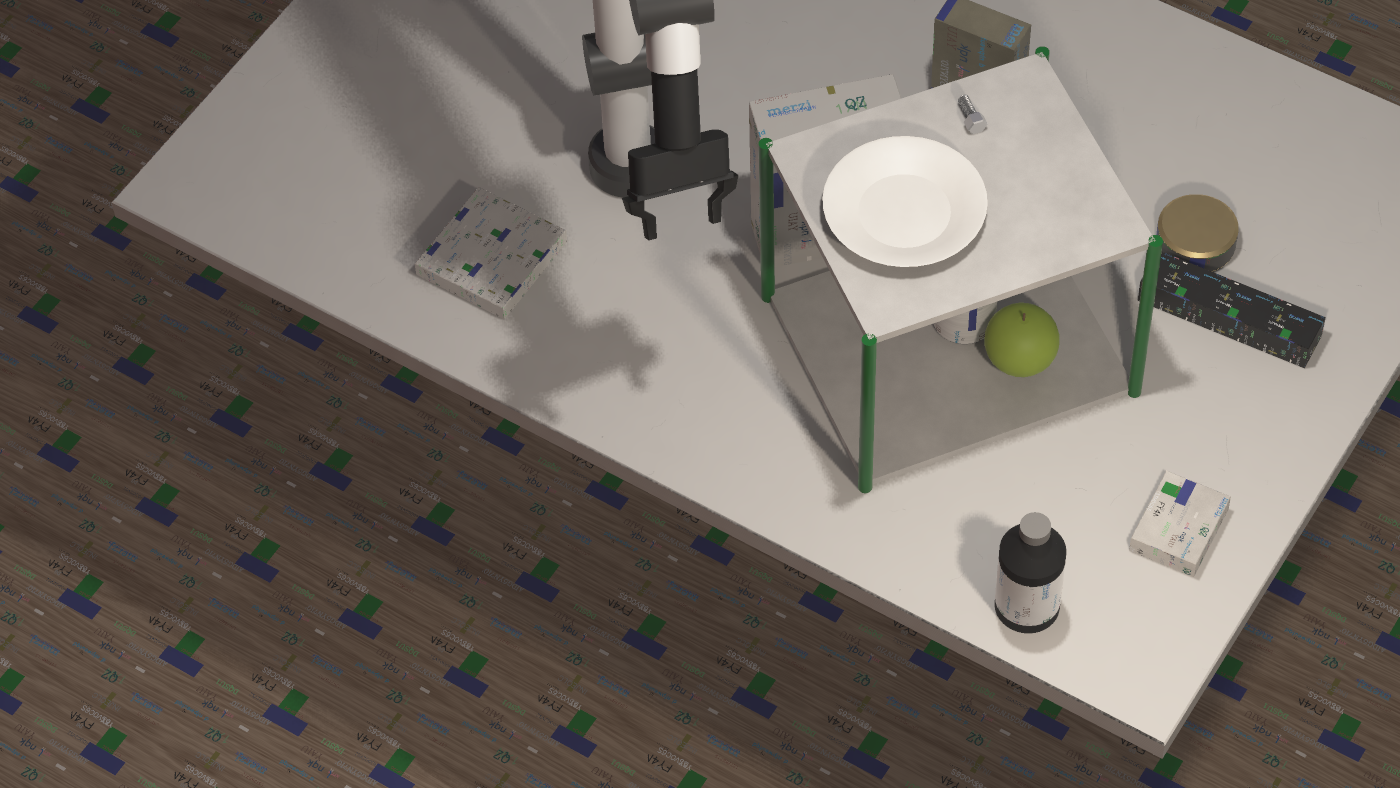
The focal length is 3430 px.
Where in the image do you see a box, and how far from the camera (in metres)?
(1179, 523), 3.423 metres

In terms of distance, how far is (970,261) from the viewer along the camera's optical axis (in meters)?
3.320

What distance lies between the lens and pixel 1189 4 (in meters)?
4.750

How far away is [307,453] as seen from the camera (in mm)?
4366

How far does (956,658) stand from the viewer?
4174mm

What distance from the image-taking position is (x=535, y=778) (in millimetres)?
4096

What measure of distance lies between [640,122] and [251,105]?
1.517ft

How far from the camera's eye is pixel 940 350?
356.7cm

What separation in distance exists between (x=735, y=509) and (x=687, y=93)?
484mm

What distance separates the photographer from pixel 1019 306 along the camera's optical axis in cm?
351.5

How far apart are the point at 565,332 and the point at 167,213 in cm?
46.5

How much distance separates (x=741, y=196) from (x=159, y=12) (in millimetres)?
1389

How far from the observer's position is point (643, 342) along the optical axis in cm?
359.5

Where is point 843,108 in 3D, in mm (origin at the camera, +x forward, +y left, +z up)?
(3495, -146, 291)

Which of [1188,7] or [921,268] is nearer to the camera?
[921,268]

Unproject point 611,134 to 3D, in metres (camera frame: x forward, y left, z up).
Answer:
(3.644, 0.094, 0.276)

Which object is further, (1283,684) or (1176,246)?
(1283,684)
